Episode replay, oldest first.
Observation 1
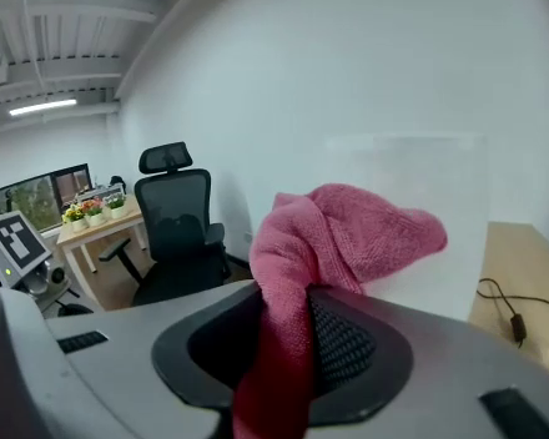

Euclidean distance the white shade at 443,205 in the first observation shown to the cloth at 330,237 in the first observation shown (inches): 35.6
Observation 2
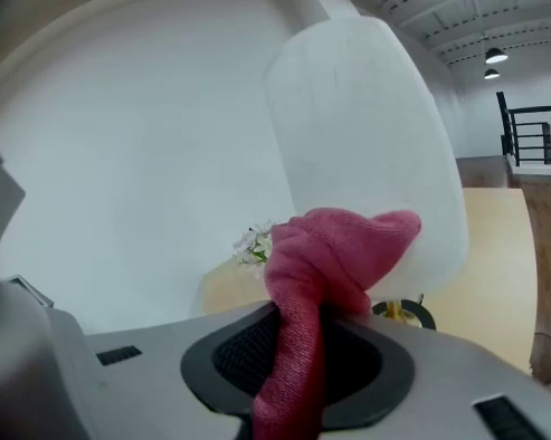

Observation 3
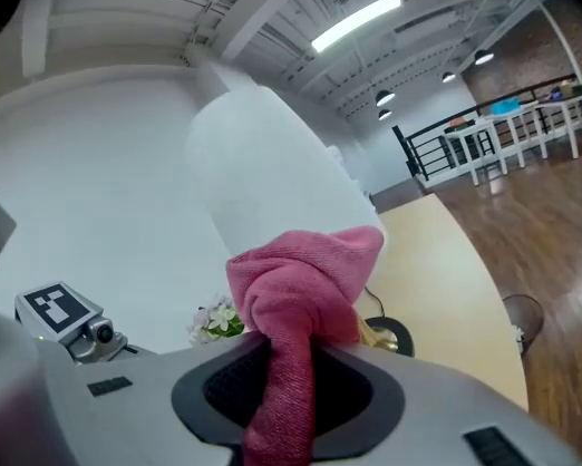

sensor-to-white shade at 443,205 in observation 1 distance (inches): 25.8
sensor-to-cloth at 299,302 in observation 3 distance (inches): 3.7
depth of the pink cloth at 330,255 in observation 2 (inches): 3.5
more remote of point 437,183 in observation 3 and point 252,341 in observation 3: point 437,183 in observation 3
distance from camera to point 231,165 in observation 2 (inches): 32.9
